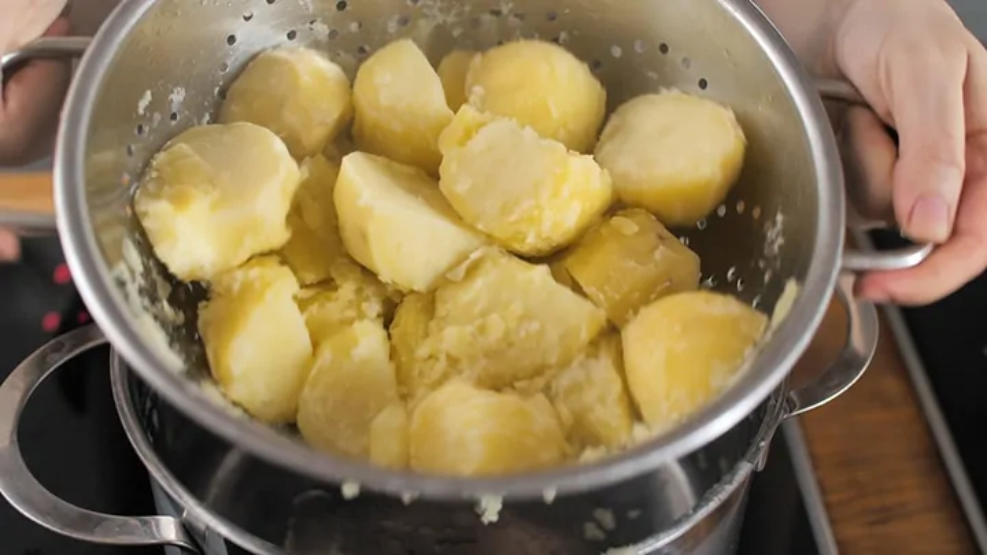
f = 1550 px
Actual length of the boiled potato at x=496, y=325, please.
about 0.066m
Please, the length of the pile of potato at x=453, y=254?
about 0.204m
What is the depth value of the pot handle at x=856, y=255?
about 0.462m
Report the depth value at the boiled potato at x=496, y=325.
about 0.494m
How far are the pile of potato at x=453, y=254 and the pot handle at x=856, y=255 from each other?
about 0.129m
